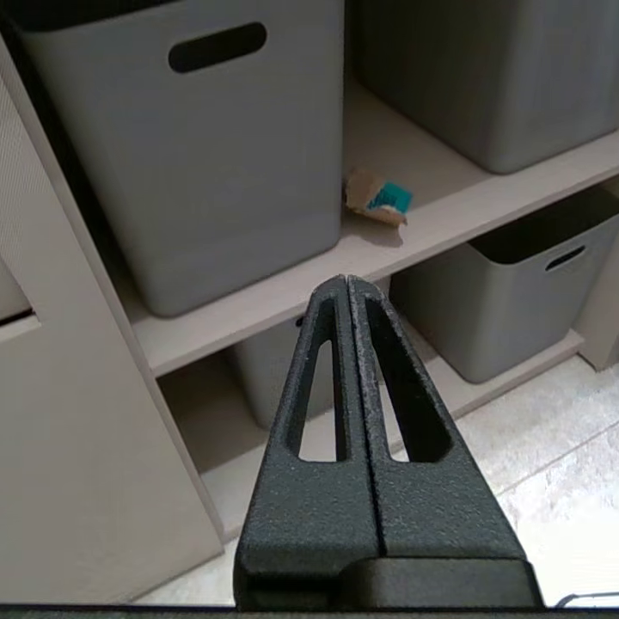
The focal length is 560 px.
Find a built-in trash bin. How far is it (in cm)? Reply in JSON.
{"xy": [490, 299], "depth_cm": 82.3}
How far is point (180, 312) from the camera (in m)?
0.599
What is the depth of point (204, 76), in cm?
43.3
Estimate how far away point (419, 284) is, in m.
0.982
